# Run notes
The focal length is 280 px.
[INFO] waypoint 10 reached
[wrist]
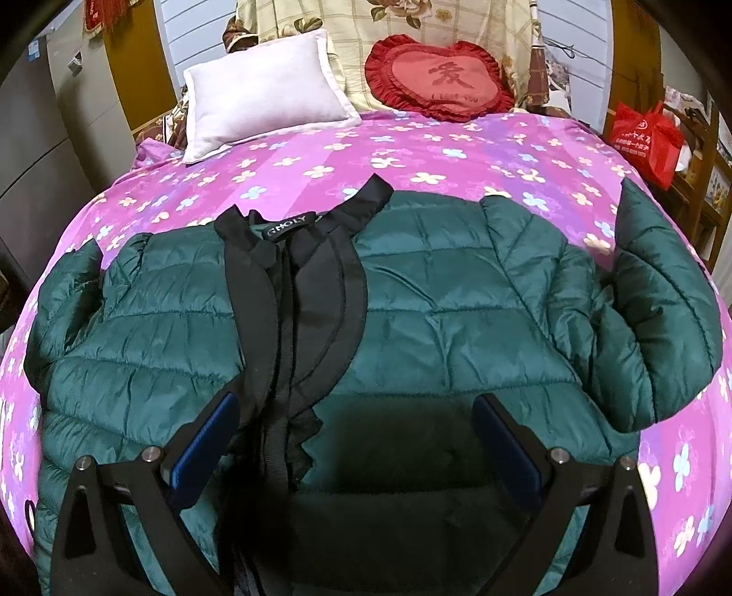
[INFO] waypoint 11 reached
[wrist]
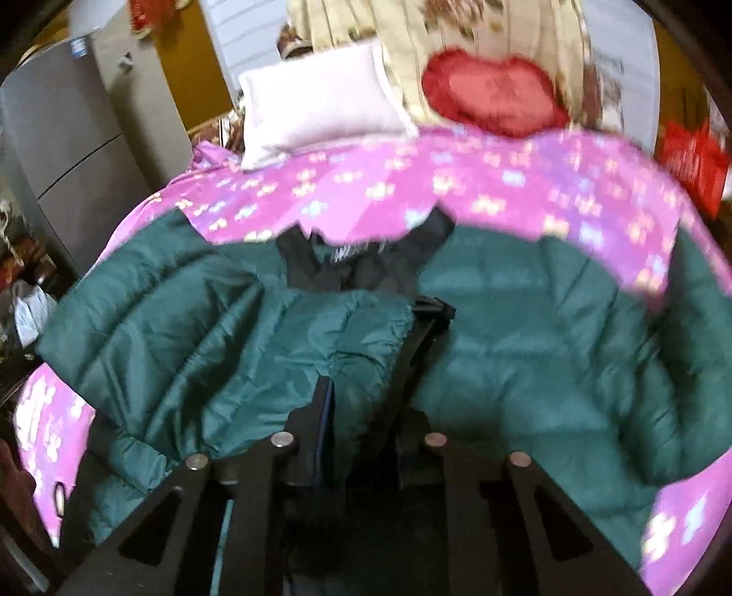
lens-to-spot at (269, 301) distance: 19.9 cm
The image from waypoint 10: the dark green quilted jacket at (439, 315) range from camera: 16.5 cm
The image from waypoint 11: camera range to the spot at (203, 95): 82.4 cm
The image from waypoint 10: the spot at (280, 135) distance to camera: 51.2 cm
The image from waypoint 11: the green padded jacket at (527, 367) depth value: 14.7 cm
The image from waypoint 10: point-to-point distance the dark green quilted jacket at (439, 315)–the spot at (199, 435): 14.1 cm
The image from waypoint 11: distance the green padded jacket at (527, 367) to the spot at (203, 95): 143.1 cm
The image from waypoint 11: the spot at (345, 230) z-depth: 31.1 cm
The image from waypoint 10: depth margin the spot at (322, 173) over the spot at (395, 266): 15.7 cm
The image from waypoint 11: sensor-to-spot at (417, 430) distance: 8.5 cm
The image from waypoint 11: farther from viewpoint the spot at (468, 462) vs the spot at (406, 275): the spot at (406, 275)
